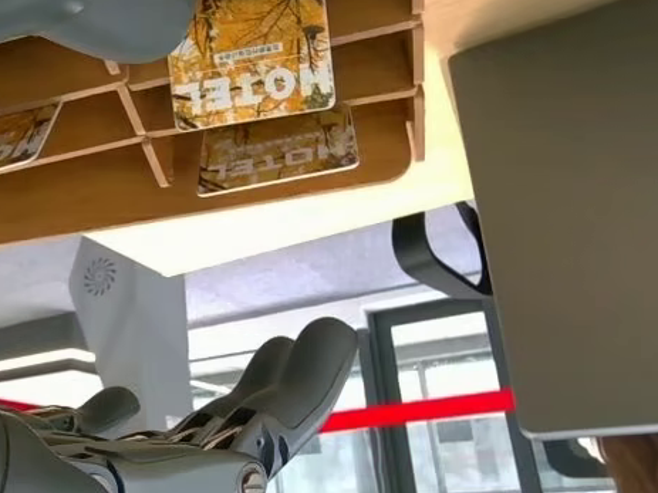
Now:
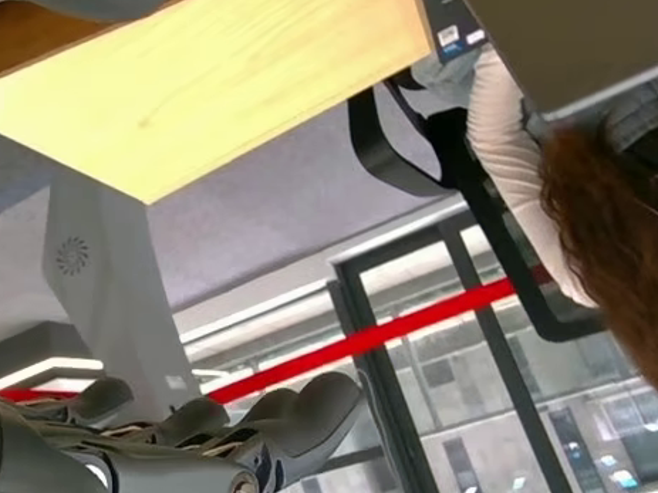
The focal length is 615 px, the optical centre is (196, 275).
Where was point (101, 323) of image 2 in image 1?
[116, 344]
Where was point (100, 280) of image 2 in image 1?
[120, 307]
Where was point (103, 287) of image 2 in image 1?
[122, 315]
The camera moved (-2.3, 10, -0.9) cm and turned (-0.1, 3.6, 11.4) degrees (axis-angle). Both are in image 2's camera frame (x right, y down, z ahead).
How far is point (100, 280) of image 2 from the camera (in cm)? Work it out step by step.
Match in image 1: (120, 307)
Lens distortion: small
Corrected for the turn = (120, 307) rotated by (0.1, -3.6, -11.4) degrees = (89, 325)
Disparity in y = 325 - 280 = 45 px
Pixels from centre = 325 - 275 = 50 px
Depth = (focal length × move down - pixels from centre × move ahead) / disparity = (615 × 10 - 50 × (-0.9)) / 45 = (6150 - (-45)) / 45 = 6195 / 45 = 137.7 cm
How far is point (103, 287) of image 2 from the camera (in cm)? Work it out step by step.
Match in image 1: (122, 315)
Lens distortion: small
Corrected for the turn = (122, 315) rotated by (0.1, -3.6, -11.4) degrees = (92, 332)
Disparity in y = 332 - 287 = 45 px
Pixels from centre = 332 - 275 = 57 px
Depth = (focal length × move down - pixels from centre × move ahead) / disparity = (615 × 10 - 57 × (-0.9)) / 45 = (6150 - (-51.3)) / 45 = 6201.3 / 45 = 137.8 cm
